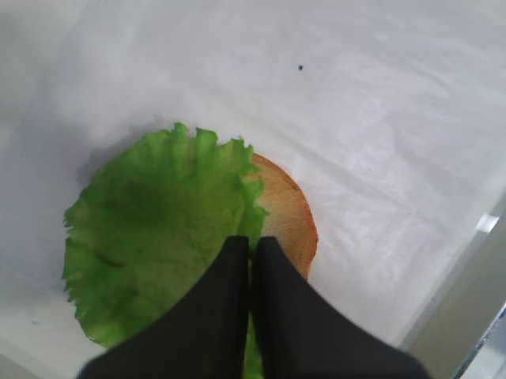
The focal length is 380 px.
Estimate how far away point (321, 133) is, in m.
0.177
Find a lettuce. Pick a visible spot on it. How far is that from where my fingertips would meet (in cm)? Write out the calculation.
Where the fingertips would meet: pixel (253, 256), depth: about 12.2 cm
Lettuce: pixel (151, 238), depth: about 16.3 cm
Ahead = object depth - fingertip depth = 16.3 - 12.2 = 4.1 cm
Right of the fingertips: about -4.3 cm
Down from the fingertips: about 0.0 cm
Total distance = sqrt(ahead^2 + right^2 + down^2) = sqrt(4.1^2 + (-4.3)^2 + 0.0^2) = 5.9 cm
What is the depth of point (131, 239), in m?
0.165
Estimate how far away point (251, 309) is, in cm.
12.2
